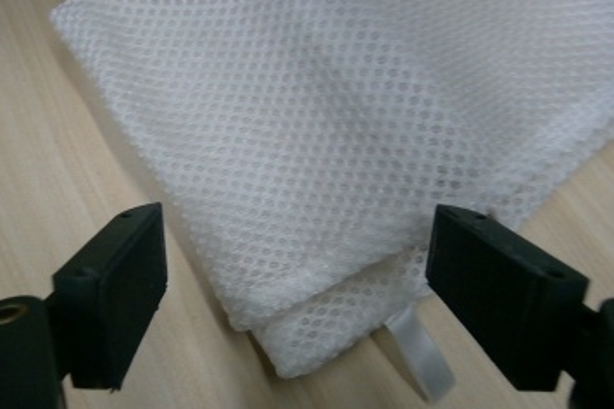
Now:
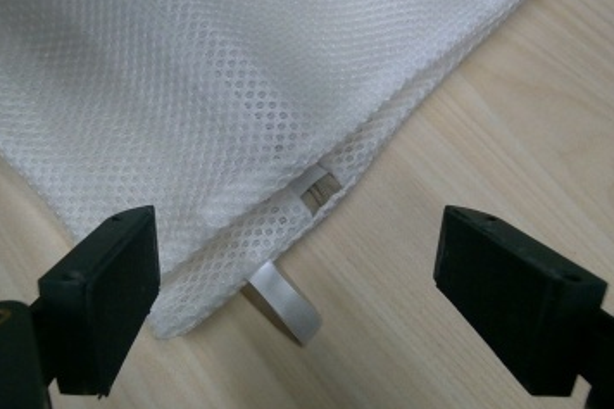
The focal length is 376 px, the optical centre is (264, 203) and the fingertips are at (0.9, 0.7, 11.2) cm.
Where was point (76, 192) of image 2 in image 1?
[207, 196]
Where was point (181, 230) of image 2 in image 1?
[321, 258]
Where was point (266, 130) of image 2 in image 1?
[439, 160]
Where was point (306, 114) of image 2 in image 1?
[488, 148]
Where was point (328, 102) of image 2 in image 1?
[512, 135]
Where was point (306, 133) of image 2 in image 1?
[487, 170]
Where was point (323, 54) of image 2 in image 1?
[506, 73]
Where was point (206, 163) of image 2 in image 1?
[359, 186]
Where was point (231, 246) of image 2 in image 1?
[367, 281]
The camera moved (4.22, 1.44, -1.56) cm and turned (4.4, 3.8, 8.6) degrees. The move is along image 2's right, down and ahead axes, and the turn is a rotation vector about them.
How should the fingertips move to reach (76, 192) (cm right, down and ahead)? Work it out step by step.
Match in image 1: (207, 196)
Lens distortion: small
Corrected for the turn = (207, 196) rotated by (-4.4, -3.8, -8.6) degrees = (183, 236)
Disparity in x = 183 - 76 = 107 px
Pixels from centre = 183 - 264 = -81 px
Depth = (focal length · move right - pixels from centre · move ahead) / disparity = (376 · 4.22 - (-81) · (-1.56)) / 107 = (1586.72 - 126.36) / 107 = 1460.36 / 107 = 13.6 cm
Right of the camera = (x - centre x) · depth / focal length = (76 - 264) · 13.6 / 376 = -6.8 cm
Down from the camera = (y - centre y) · depth / focal length = (192 - 203) · 13.6 / 376 = -0.4 cm
Offset = (right, down, depth) - fingertips = (-6.8, -0.4, 13.6) - (0.9, 0.7, 11.2) = (-7.7, -1.1, 2.4) cm
Between the fingers? no
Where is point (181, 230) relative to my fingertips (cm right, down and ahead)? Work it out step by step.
Match in image 1: (321, 258)
Lens distortion: small
Corrected for the turn = (321, 258) rotated by (-4.4, -3.8, -8.6) degrees = (306, 280)
Disparity in x = 306 - 181 = 125 px
Pixels from centre = 306 - 264 = 42 px
Depth = (focal length · move right - pixels from centre · move ahead) / disparity = (376 · 4.22 - 42 · (-1.56)) / 125 = (1586.72 - (-65.52)) / 125 = 1652.24 / 125 = 13.2 cm
Right of the camera = (x - centre x) · depth / focal length = (181 - 264) · 13.2 / 376 = -2.9 cm
Down from the camera = (y - centre y) · depth / focal length = (230 - 203) · 13.2 / 376 = 0.9 cm
Offset = (right, down, depth) - fingertips = (-2.9, 0.9, 13.2) - (0.9, 0.7, 11.2) = (-3.8, 0.2, 2.0) cm
Between the fingers? no
